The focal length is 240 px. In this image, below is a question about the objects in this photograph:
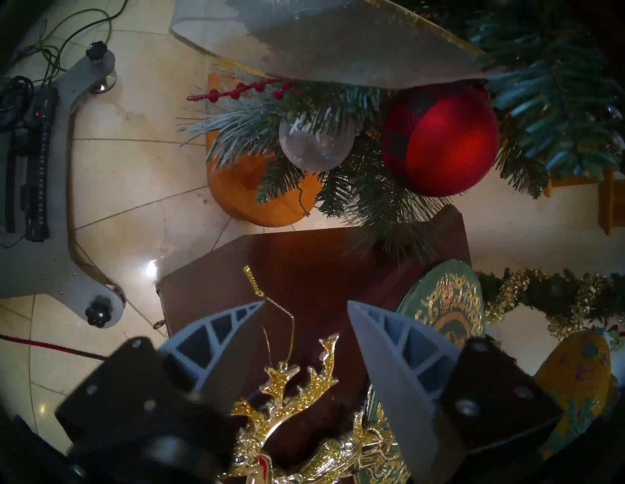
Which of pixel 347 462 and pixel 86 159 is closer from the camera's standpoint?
pixel 347 462

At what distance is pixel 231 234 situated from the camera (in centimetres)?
79.2

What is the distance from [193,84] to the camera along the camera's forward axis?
71.6cm

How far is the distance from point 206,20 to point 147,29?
898 millimetres

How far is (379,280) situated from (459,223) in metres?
0.138

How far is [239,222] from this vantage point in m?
0.807

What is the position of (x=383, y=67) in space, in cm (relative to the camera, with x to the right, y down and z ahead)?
(3.7, -8.5, 10.7)

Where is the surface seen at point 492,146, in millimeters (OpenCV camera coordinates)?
(115, -58, 131)

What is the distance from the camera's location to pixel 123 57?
1.906 feet

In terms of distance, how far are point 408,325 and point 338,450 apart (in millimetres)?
99

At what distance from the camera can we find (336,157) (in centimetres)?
24.3

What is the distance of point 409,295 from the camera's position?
18.2 cm

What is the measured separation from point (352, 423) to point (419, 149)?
17.6cm

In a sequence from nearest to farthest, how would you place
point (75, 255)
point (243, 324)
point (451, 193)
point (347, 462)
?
point (243, 324) → point (347, 462) → point (451, 193) → point (75, 255)

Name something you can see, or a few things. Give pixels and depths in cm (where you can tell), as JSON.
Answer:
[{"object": "flat glittery gold-and-silver reindeer ornament", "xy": [299, 401], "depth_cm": 11.0}, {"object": "dark wooden cabinet worktop", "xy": [304, 257]}]

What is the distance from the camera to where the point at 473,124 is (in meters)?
0.123

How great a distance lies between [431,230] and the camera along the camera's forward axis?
0.738ft

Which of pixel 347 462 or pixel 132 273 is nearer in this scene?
pixel 347 462
